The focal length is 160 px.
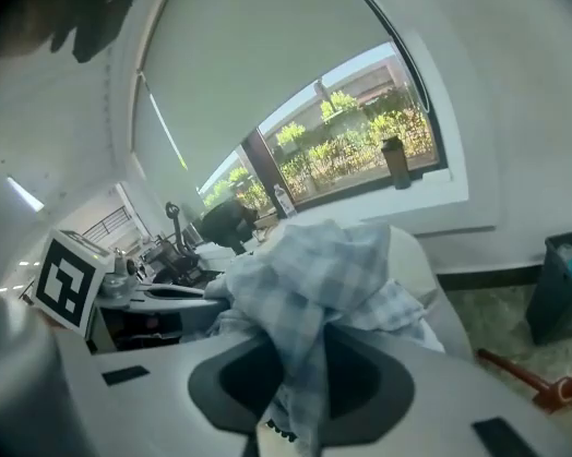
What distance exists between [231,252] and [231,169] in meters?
0.648

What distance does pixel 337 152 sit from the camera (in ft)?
2.535

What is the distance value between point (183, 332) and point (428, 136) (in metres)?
0.886

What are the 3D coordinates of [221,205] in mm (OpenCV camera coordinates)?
(-467, -167, 1166)

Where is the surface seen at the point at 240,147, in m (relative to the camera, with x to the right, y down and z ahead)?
(-0.320, -0.563, 1.100)

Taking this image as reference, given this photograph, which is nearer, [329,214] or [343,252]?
[343,252]

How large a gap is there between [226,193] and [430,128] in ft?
4.861

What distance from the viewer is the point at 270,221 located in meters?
1.101

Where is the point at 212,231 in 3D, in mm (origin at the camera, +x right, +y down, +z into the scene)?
(-511, 18, 1114)

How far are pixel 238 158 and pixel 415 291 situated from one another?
125.5cm

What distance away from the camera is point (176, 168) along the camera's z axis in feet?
4.959

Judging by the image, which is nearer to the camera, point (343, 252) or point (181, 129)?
point (343, 252)

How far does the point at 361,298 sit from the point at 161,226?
11.311 feet

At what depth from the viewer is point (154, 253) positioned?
2.098m

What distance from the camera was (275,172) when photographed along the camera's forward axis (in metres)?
1.008

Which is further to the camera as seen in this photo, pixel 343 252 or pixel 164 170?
pixel 164 170

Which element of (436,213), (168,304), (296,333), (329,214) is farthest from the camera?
(329,214)

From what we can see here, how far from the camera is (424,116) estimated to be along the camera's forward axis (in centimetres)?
44.6

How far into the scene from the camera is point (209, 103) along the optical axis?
2.849 ft

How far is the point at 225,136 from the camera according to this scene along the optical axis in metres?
0.941

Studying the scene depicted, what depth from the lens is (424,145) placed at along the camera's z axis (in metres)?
0.516

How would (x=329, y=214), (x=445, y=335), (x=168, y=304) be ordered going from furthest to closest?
(x=329, y=214) > (x=445, y=335) > (x=168, y=304)

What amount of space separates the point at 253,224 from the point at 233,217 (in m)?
0.150
